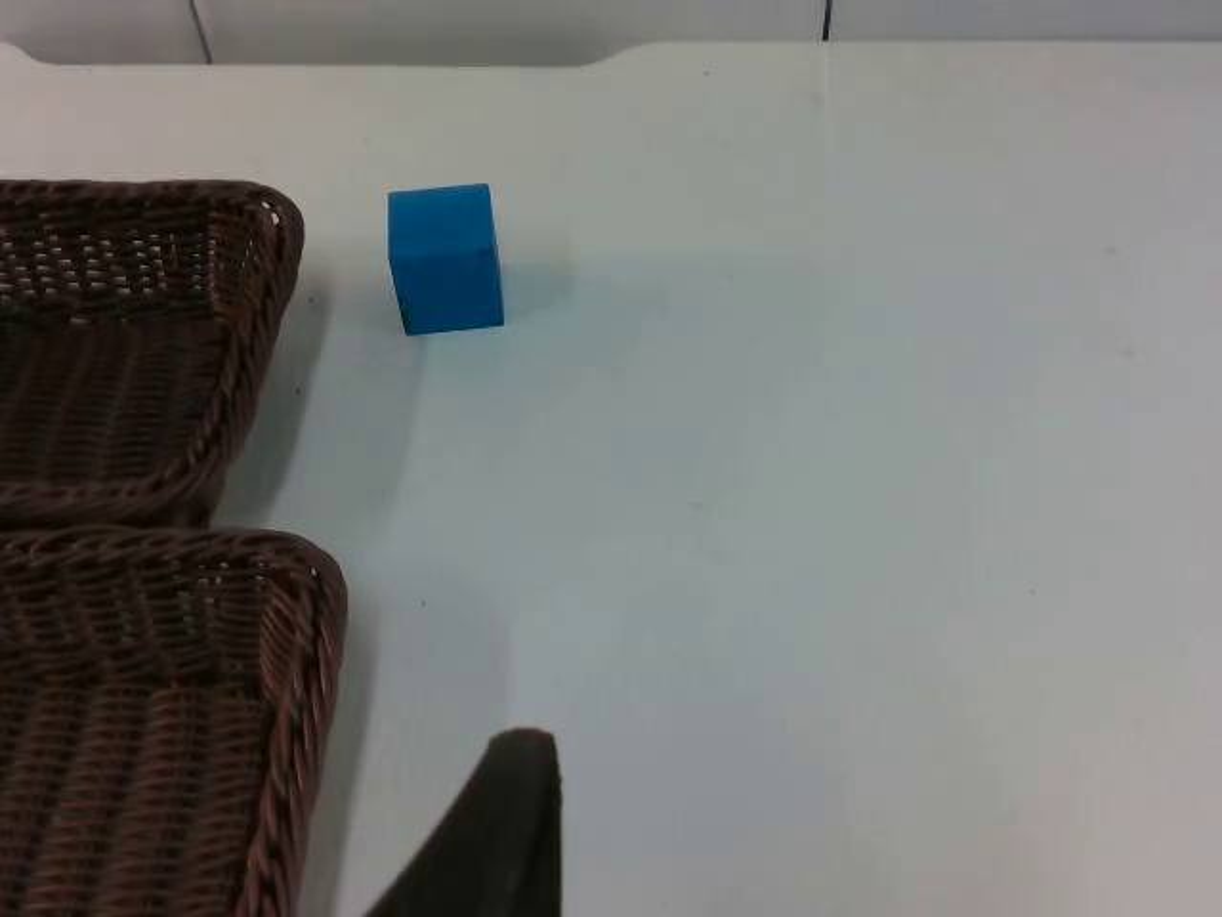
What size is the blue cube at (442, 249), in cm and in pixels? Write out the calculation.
Physical span ≈ 6.7 cm
Endpoints: (436, 187), (450, 328)
Span in the image = √((450 − 436)² + (328 − 187)²) = 142 px
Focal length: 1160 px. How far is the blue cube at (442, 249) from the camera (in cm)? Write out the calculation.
Distance = focal length × physical span ÷ span in the image = 1160 × 6.7 ÷ 142 = 54.7 cm
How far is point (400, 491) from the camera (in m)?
0.51
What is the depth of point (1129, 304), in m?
0.57
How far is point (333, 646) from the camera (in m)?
0.38
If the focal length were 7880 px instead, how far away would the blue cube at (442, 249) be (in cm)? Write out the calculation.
Distance = focal length × physical span ÷ span in the image = 7880 × 6.7 ÷ 142 = 371.8 cm
